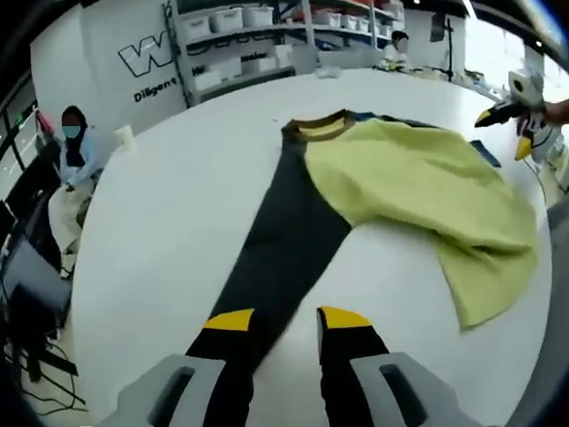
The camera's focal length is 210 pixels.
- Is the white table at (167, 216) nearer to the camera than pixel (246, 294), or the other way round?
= pixel (246, 294)
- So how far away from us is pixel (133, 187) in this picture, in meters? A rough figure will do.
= 0.33
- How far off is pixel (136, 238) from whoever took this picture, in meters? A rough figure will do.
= 0.23
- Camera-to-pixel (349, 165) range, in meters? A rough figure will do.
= 0.25
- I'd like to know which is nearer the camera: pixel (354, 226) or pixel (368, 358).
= pixel (368, 358)
